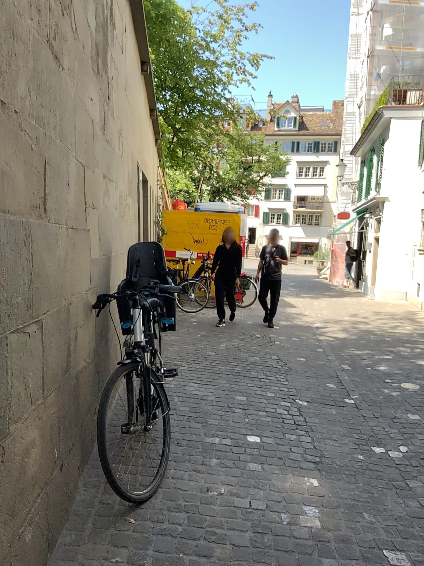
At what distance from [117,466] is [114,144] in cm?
261

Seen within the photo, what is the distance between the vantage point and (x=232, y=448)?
10.3 ft

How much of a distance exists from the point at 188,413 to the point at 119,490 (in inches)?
59.3

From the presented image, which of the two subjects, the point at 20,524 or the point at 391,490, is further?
the point at 391,490

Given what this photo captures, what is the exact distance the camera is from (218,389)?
4430 mm

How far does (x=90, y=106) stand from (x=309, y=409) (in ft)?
9.63

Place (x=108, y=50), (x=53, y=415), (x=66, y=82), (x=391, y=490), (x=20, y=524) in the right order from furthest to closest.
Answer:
(x=108, y=50)
(x=391, y=490)
(x=66, y=82)
(x=53, y=415)
(x=20, y=524)

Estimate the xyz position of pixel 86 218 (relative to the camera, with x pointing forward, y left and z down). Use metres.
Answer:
(2.71, 0.73, -0.36)

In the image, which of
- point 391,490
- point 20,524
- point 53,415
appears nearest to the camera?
point 20,524

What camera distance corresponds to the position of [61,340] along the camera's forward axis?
2.11 metres

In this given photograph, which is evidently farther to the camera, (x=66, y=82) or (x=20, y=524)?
(x=66, y=82)

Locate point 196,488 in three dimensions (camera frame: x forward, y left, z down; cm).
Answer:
(257, 9, 113)

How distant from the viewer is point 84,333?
2.61m

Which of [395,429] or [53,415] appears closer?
[53,415]

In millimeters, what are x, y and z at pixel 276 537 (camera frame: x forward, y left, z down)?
(2195, -293, 1187)

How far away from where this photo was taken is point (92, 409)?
9.38 ft

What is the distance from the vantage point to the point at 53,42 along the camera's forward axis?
76.5 inches

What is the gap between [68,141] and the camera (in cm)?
222

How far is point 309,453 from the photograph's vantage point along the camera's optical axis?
318 centimetres

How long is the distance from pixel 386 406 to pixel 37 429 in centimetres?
338

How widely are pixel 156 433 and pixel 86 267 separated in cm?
127

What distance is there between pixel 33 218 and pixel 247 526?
5.59 ft

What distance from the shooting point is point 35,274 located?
68.1 inches
